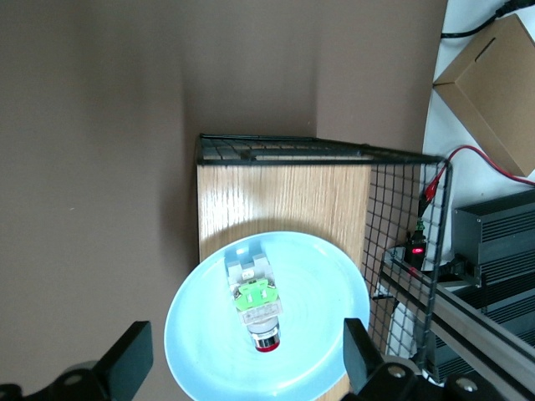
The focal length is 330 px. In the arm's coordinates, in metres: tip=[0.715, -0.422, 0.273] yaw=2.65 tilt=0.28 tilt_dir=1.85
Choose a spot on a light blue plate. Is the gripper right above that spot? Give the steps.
Light blue plate: pixel (214, 361)
Going straight down, the gripper lands at: (231, 245)
Gap right in the image ≈ -0.022 m
Gap up in the image ≈ -0.116 m
Image right, in the arm's axes = (cos(yaw), sin(yaw)) = (cos(2.65), sin(2.65)) = (-0.882, 0.472)
Image up, in the arm's axes = (-sin(yaw), cos(yaw)) = (-0.472, -0.882)
Move = gap right · image right + gap up · image up = -0.022 · (-0.882, 0.472) + (-0.116) · (-0.472, -0.882) = (0.074, 0.092) m
Goal = tip + move = (0.715, -0.422) + (0.074, 0.092) = (0.789, -0.330) m
Distance to move = √(0.074² + 0.092²) = 0.118 m
Lined up (within 0.02 m)? 0.118 ≥ 0.02, so no
